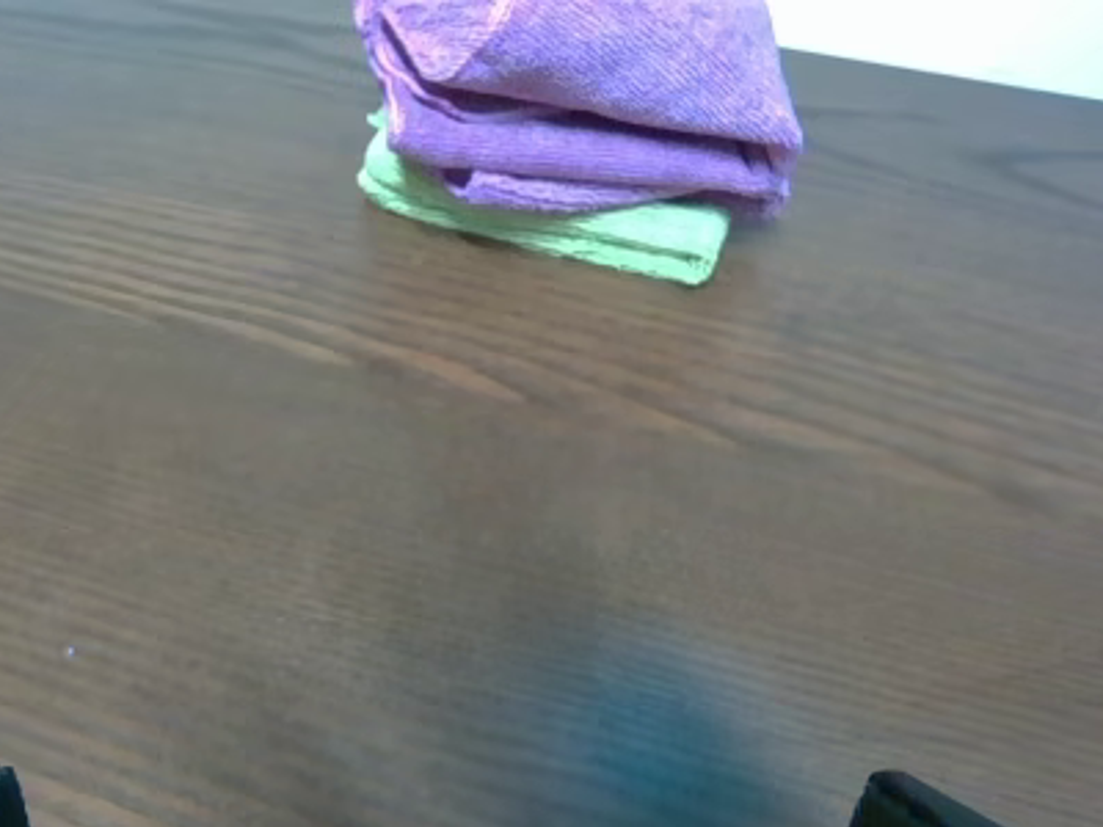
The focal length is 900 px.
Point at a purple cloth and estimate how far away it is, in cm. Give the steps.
Location: (577, 106)
Opposite edges: (387, 106), (790, 106)
Apparent span = 790 − 387 = 403 px
Physical span ≈ 14.6 cm
Depth = focal length × physical span ÷ apparent span = 900 × 14.6 ÷ 403 = 32.6 cm
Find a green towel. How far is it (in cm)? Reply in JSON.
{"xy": [657, 238], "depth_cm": 35.3}
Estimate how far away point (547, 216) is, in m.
0.357
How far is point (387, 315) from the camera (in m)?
0.339
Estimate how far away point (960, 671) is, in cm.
25.3
